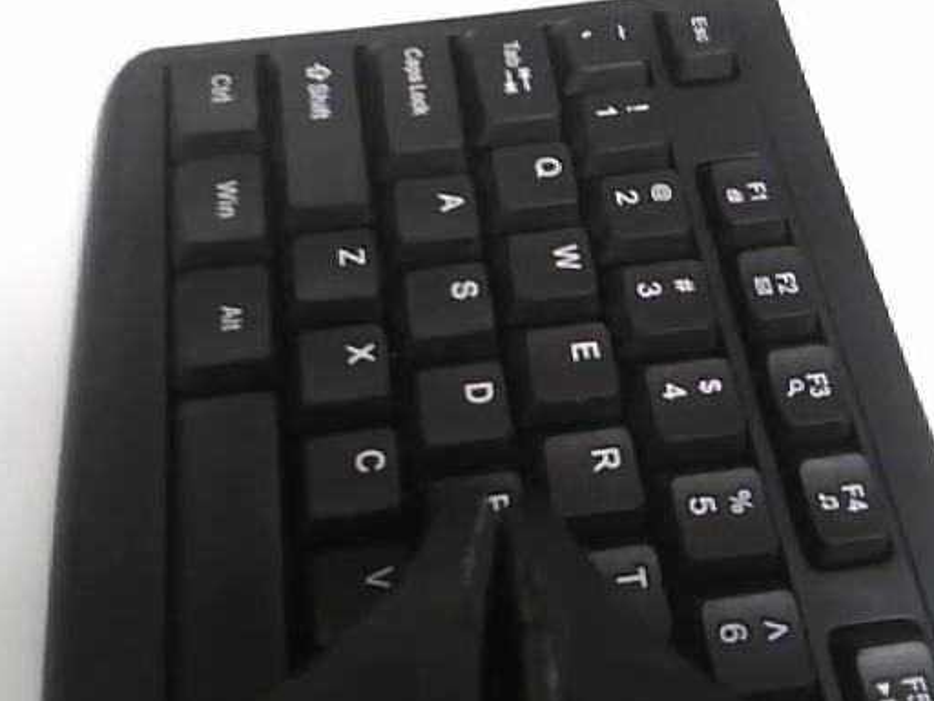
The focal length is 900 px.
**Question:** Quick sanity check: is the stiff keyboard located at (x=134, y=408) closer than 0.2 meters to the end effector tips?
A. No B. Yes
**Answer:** B

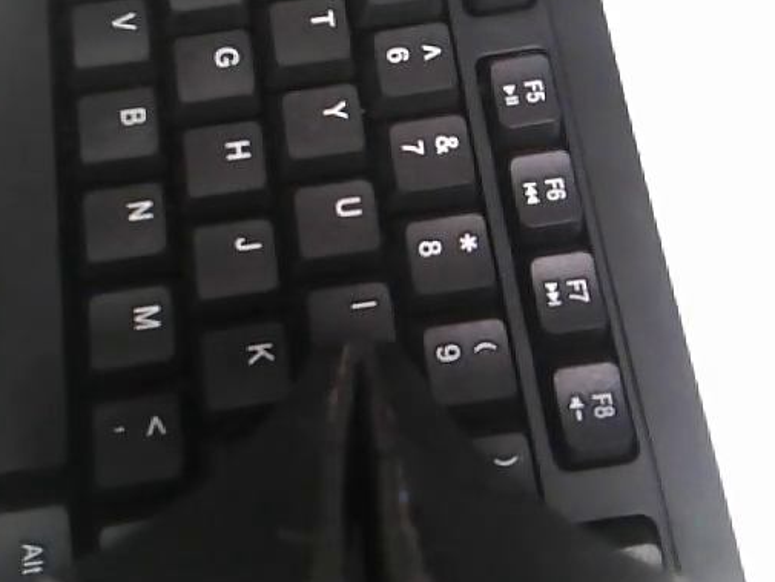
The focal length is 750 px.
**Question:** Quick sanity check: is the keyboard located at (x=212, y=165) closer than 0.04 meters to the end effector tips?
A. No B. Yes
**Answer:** A

